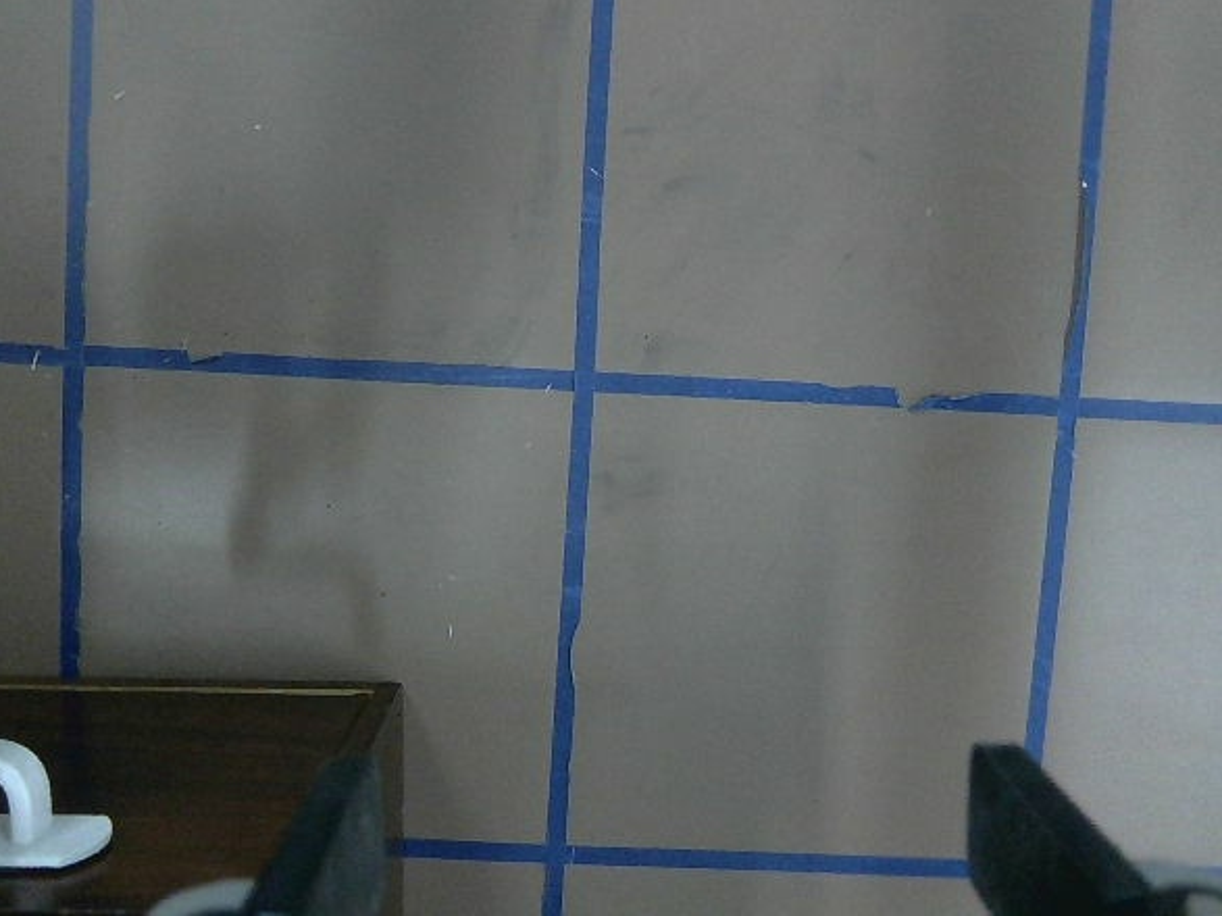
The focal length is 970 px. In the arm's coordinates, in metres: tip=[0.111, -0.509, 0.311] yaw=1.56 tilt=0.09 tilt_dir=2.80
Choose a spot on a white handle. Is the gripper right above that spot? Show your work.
White handle: at (11, 765)
Where the gripper would land: (609, 524)
Error right in the image ≈ -0.200 m
Error up in the image ≈ -0.053 m
Image right, in the arm's axes = (cos(yaw), sin(yaw)) = (cos(1.56), sin(1.56)) = (0.011, 1.000)
Image up, in the arm's axes = (-sin(yaw), cos(yaw)) = (-1.000, 0.011)
Move = error right × image right + error up × image up = -0.200 × (0.011, 1.000) + (-0.053) × (-1.000, 0.011) = (0.051, -0.201) m
Target = tip + move = (0.111, -0.509) + (0.051, -0.201) = (0.162, -0.710) m
Length of the move = √(0.051² + (-0.201)²) = 0.207 m
Lined up (within 0.02 m)? 0.207 ≥ 0.02, so no
